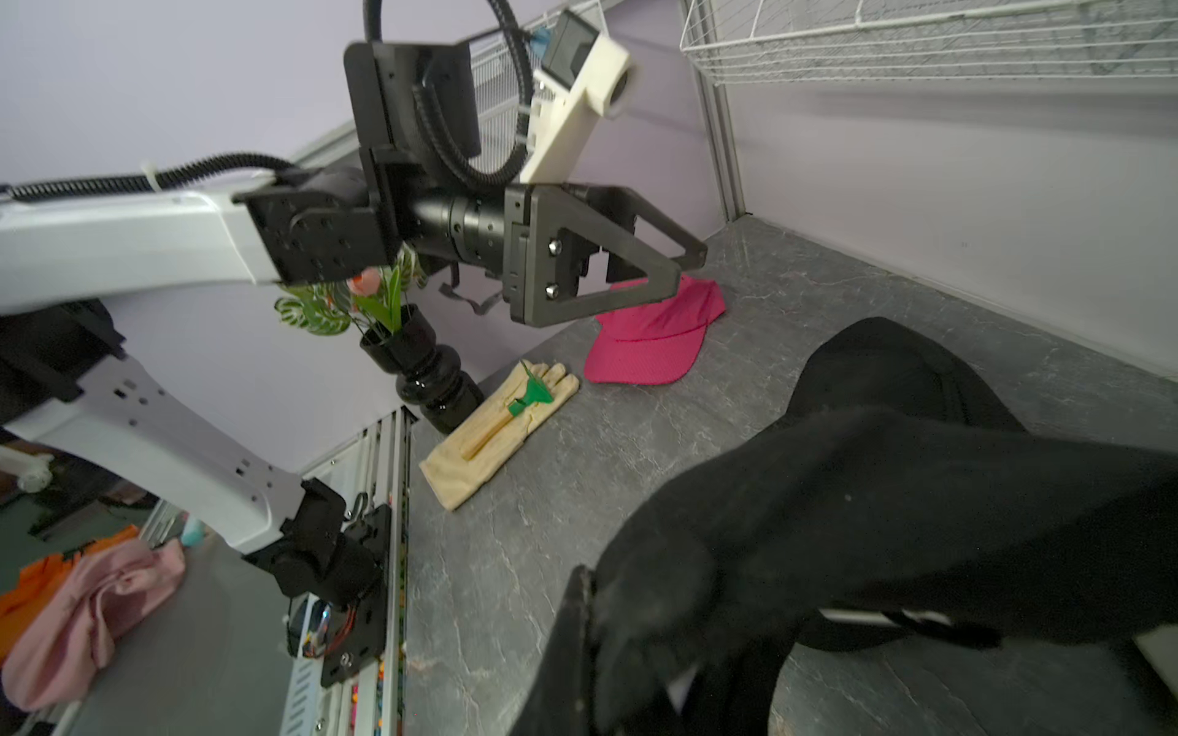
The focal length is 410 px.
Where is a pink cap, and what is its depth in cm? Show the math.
Position in the image: (648, 343)
Edge pixels: (584, 373), (724, 305)
Span in the image = √((724 - 584)² + (373 - 305)²) = 156 px
Real span ≈ 22.3 cm
Depth = focal length × real span / span in the image = 410 × 22.3 / 156 = 58.6 cm
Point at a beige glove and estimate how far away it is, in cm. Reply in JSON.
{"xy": [456, 476], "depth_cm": 58.3}
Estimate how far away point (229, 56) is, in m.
0.484
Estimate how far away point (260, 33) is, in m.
0.485
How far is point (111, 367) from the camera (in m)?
0.318
